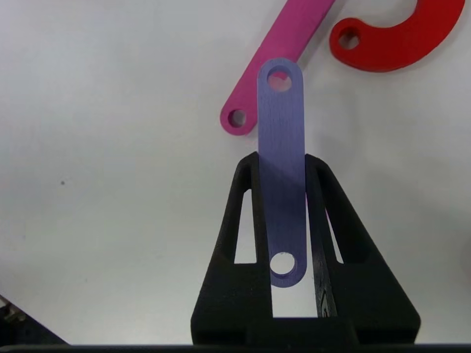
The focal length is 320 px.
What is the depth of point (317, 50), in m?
0.152
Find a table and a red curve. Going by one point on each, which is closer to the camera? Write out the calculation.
Table: pixel (69, 147), depth ≈ 17.2 cm
Red curve: pixel (388, 38), depth ≈ 14.2 cm
Comparison: 14.2 < 17.2
Answer: red curve
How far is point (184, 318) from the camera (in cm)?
17.7
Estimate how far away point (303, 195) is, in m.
0.119
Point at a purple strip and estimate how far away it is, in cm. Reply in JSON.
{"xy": [281, 147], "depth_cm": 11.7}
